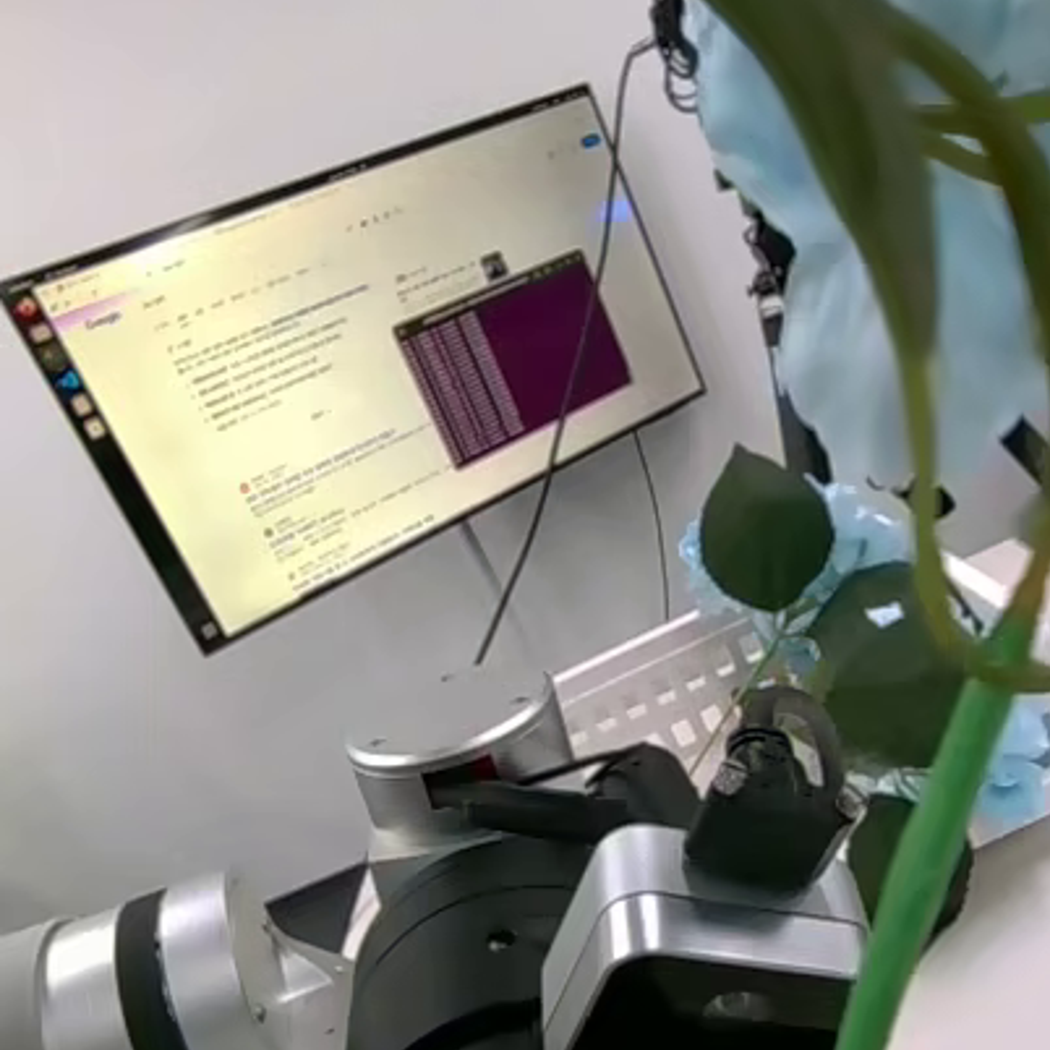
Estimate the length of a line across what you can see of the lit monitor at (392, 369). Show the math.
Physical size: about 90.4 cm
Edge pixels: (99, 469), (586, 304)
Apparent size = sqrt((586 - 99)^2 + (469 - 304)^2) = 514 px
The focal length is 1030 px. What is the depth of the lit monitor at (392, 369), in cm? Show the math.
Depth = focal length * physical size / apparent size = 1030 * 90.4 / 514 = 181.2 cm
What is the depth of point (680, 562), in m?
2.281
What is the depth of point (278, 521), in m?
1.732
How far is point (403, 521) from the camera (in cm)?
183.7
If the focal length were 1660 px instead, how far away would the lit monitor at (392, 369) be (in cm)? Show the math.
Depth = focal length * physical size / apparent size = 1660 * 90.4 / 514 = 292.0 cm
